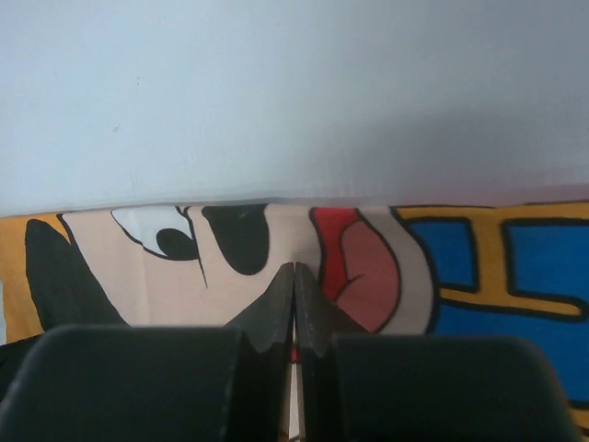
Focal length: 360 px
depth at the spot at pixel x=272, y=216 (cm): 15.7
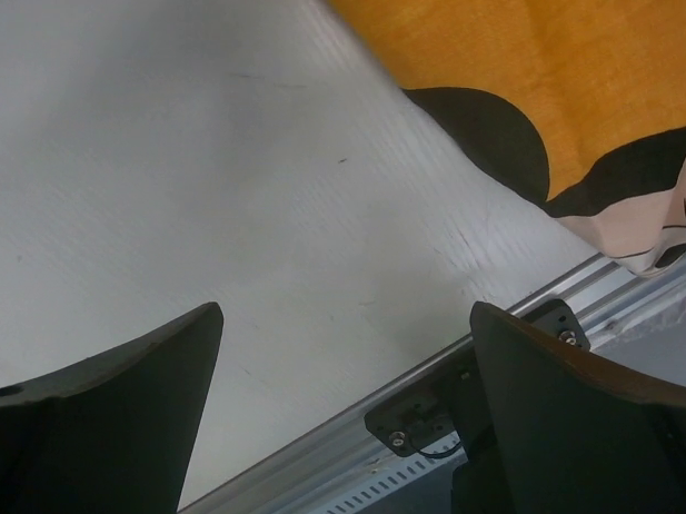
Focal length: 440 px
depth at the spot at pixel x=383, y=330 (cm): 33.9
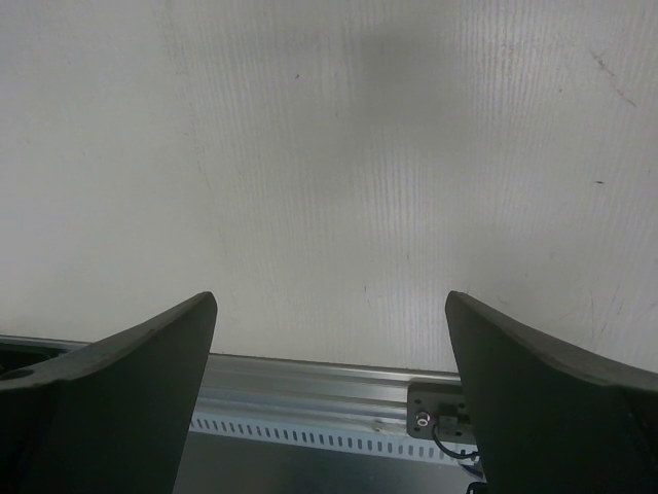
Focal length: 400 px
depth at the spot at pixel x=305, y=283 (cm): 34.9
